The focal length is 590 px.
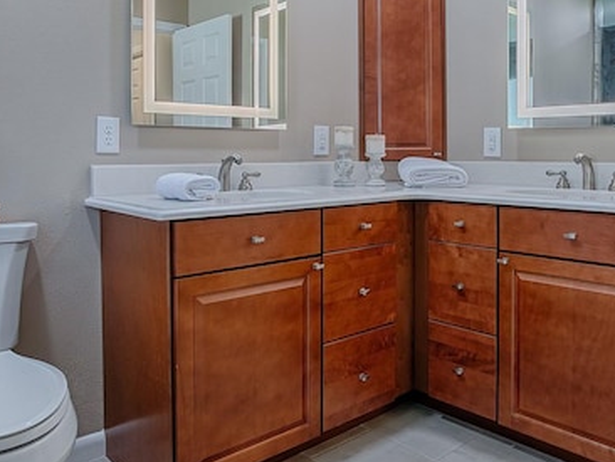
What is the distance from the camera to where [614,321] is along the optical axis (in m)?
1.75

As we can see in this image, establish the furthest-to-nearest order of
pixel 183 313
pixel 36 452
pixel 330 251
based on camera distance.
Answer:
1. pixel 330 251
2. pixel 183 313
3. pixel 36 452

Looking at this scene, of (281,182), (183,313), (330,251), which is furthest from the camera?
(281,182)

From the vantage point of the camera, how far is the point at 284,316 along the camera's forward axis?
1902mm

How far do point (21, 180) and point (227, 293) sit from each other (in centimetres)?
74

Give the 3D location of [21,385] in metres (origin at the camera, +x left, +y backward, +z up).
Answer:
(0.70, -1.51, -0.37)

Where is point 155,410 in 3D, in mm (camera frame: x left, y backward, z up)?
(433, -1768, -508)

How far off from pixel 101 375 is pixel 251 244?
0.76 m

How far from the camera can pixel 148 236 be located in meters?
1.71

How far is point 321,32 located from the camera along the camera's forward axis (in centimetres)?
259

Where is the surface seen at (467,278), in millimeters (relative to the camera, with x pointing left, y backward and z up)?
(-581, -2131, -165)

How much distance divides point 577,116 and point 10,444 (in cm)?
213

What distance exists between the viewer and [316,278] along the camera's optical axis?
198cm

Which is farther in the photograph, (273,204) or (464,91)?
(464,91)

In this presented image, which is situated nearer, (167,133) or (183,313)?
(183,313)

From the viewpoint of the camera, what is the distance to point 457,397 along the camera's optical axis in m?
2.22

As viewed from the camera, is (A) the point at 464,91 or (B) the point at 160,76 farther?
(A) the point at 464,91

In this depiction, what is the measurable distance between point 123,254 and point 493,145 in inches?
63.9

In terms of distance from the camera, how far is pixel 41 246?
1.92 m

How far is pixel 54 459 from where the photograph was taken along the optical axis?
1.33 metres

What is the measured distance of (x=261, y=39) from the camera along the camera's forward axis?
92.3 inches

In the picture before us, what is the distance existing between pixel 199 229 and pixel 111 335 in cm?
59

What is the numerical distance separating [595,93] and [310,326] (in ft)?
4.61
